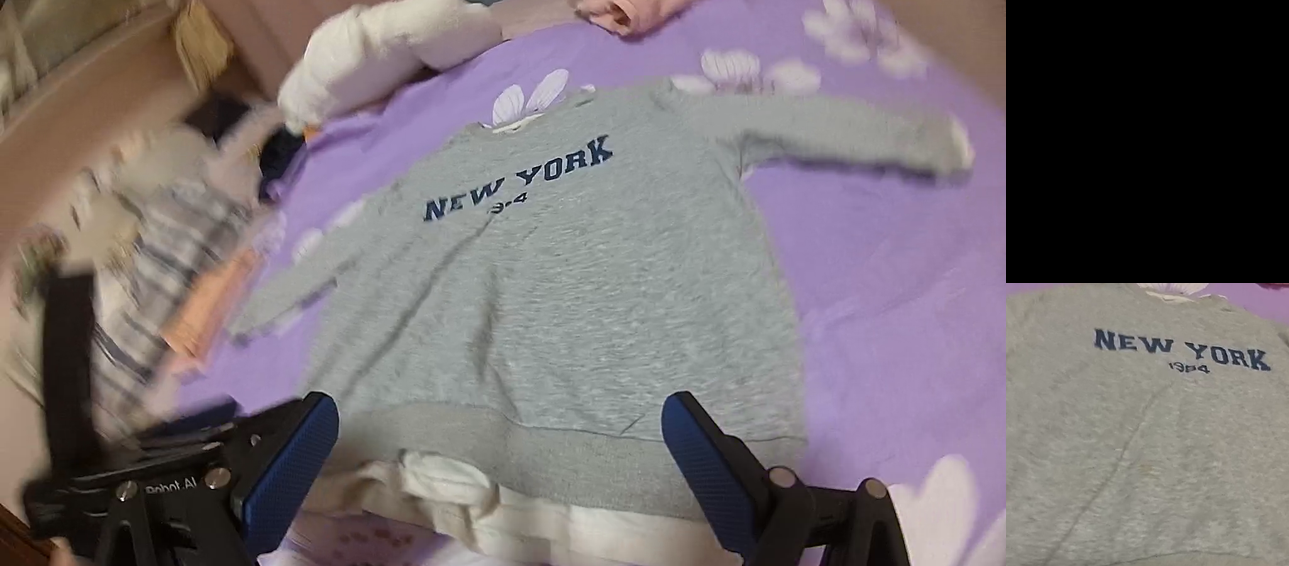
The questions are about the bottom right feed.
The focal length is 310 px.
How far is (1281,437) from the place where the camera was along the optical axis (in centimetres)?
29.2

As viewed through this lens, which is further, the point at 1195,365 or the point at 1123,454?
the point at 1195,365

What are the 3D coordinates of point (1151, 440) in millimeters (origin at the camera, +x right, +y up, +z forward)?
(3, -13, 246)

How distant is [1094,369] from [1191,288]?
28.8 cm

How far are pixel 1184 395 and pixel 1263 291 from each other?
0.37 m

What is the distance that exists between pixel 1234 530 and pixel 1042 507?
0.431 feet

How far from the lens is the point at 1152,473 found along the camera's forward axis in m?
0.22

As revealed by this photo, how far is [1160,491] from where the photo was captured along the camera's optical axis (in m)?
0.21

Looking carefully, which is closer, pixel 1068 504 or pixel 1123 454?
pixel 1068 504

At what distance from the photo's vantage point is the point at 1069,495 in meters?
0.20

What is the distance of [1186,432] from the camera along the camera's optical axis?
25.9 centimetres

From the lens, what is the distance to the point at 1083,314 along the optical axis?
36.7 cm

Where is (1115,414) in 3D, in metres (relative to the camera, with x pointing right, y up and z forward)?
(-0.027, 0.009, 0.262)

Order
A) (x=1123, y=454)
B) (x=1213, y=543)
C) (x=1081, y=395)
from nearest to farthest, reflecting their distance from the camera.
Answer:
1. (x=1213, y=543)
2. (x=1123, y=454)
3. (x=1081, y=395)

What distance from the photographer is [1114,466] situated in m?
0.22

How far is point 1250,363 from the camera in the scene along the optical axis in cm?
36.7

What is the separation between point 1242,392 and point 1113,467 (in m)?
0.18

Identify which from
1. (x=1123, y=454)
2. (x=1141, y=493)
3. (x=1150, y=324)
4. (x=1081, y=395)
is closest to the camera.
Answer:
(x=1141, y=493)

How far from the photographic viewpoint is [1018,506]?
188 mm

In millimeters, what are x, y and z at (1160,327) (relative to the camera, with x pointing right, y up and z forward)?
(18, 126, 381)

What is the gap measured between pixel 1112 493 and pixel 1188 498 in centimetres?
5.4

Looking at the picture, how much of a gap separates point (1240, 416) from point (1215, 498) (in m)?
0.12
